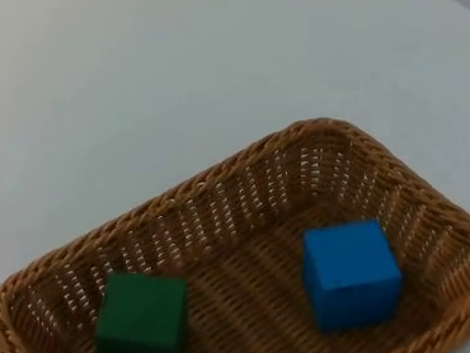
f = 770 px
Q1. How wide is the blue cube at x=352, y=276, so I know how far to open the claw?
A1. 0.065 m

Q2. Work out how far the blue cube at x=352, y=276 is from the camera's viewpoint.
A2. 0.480 m

